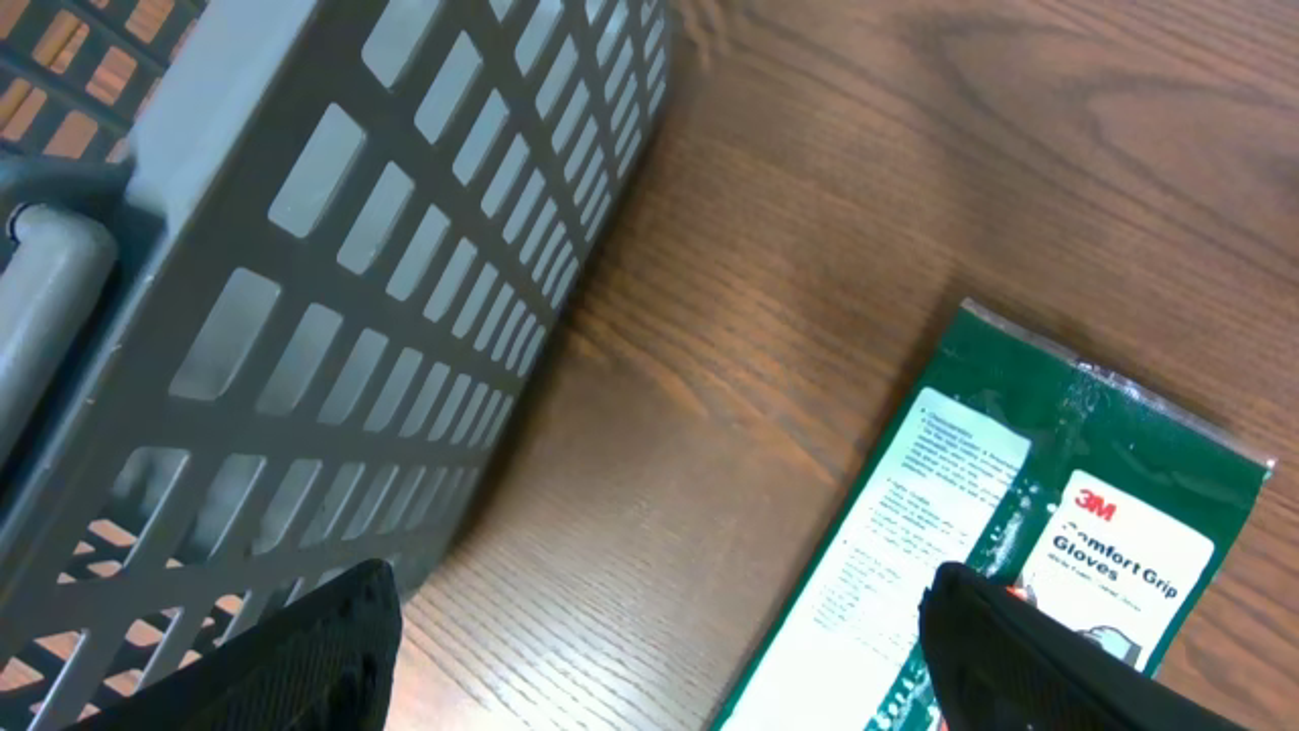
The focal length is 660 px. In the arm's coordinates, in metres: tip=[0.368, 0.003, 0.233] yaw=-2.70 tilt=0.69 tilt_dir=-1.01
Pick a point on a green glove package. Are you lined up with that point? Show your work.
Green glove package: at (1048, 478)
Spot straight below the gripper: (697, 544)
Error right in the picture: about 0.152 m
Error up in the picture: about 0.031 m
Picture right, in the arm's axes = (cos(yaw), sin(yaw)) = (cos(-2.70), sin(-2.70)) = (-0.904, -0.427)
Picture up, in the arm's axes = (-sin(yaw), cos(yaw)) = (0.427, -0.904)
Move = error right * picture right + error up * picture up = 0.152 * (-0.904, -0.427) + 0.031 * (0.427, -0.904) = (-0.124, -0.093) m
Target = tip + move = (0.368, 0.003) + (-0.124, -0.093) = (0.244, -0.090) m
Length of the move = sqrt((-0.124)^2 + (-0.093)^2) = 0.155 m
Lined up (within 0.02 m)? 0.155 >= 0.02, so no
